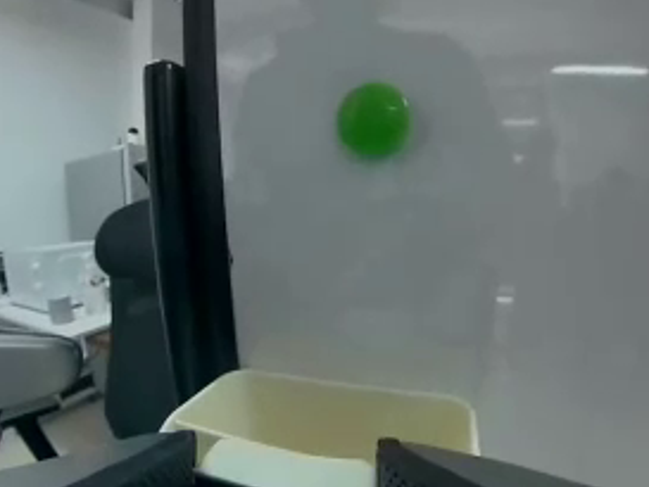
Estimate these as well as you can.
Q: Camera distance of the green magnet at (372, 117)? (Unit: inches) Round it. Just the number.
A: 6
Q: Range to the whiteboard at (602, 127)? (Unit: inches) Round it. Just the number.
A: 4
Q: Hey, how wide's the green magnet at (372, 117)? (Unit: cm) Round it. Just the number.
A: 3
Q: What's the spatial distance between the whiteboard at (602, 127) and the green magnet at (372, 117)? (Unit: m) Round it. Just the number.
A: 0.09
